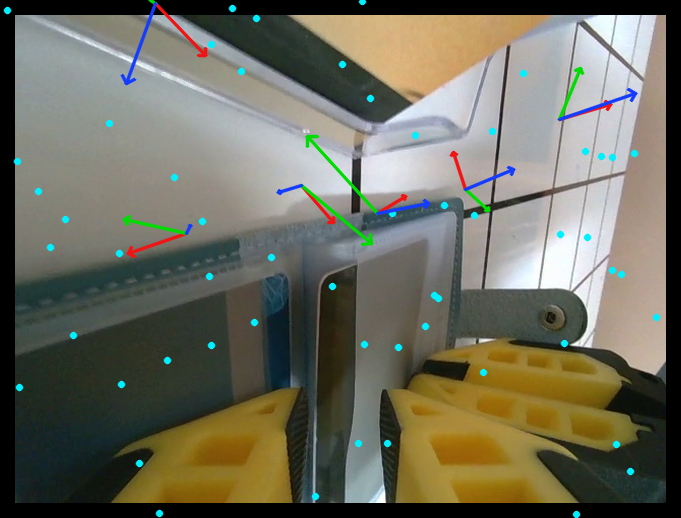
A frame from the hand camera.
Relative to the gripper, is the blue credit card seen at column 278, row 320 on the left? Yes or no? yes
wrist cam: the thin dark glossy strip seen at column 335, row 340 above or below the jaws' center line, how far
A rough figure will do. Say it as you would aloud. up: one centimetre
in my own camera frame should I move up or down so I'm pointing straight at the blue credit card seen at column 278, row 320 up
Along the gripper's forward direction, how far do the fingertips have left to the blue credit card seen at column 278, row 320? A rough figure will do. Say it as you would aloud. one centimetre
